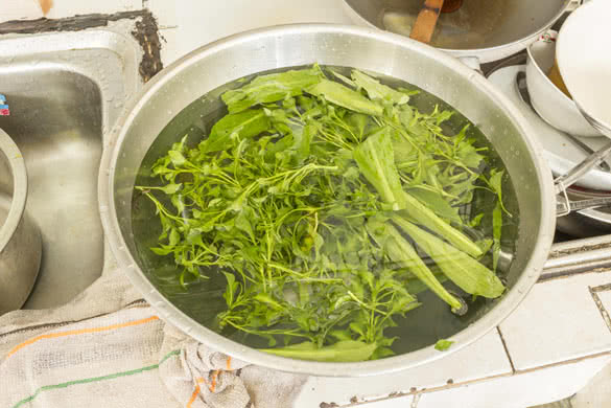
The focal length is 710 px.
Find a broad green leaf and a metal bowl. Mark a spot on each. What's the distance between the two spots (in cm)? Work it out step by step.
Broad green leaf: at (327, 352), depth ≈ 63.5 cm
Metal bowl: at (347, 55), depth ≈ 79.3 cm
Difference in the image plane ≈ 29.9 cm
Depth difference = 79.3 - 63.5 = 15.8 cm
Distance = √(difference in the image plane² + depth difference²) = √(29.9² + 15.8²) = 33.8 cm
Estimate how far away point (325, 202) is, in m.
0.703
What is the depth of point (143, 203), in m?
0.717
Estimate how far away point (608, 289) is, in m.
0.771
